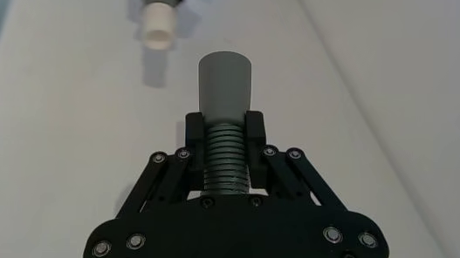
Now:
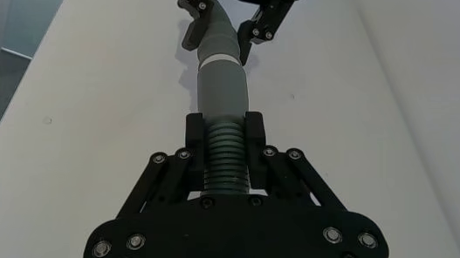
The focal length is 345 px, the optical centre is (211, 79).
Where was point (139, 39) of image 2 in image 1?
[93, 6]
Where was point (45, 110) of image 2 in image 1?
[26, 64]
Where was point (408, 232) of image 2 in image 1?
[340, 136]
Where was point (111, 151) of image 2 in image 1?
[87, 91]
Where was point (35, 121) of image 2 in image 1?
[19, 72]
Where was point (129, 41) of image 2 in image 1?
[85, 8]
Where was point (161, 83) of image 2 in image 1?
[118, 38]
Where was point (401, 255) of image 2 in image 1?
[337, 152]
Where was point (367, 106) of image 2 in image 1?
[298, 47]
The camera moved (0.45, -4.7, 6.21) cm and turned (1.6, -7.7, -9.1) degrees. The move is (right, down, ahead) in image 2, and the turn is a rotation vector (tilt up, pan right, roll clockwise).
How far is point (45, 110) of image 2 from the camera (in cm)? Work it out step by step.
Match in image 1: (26, 64)
Lens distortion: small
With the camera's turn undone = (26, 64) rotated by (-1.6, 7.7, 9.1) degrees = (86, 50)
Shift in y = 50 - 110 = -60 px
Pixels from centre = 50 - 79 = -29 px
Depth = (focal length * move down - pixels from centre * move ahead) / shift = (345 * (-4.7) - (-29) * 6.21) / (-60) = (-1621.5 - (-180.09)) / (-60) = -1441.41 / (-60) = 24.0 cm
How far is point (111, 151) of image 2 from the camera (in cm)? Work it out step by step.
Match in image 1: (87, 91)
Lens distortion: small
With the camera's turn undone = (87, 91) rotated by (-1.6, 7.7, 9.1) degrees = (136, 85)
Shift in y = 85 - 151 = -66 px
Pixels from centre = 85 - 79 = 6 px
Depth = (focal length * move down - pixels from centre * move ahead) / shift = (345 * (-4.7) - 6 * 6.21) / (-66) = (-1621.5 - 37.26) / (-66) = -1658.76 / (-66) = 25.1 cm
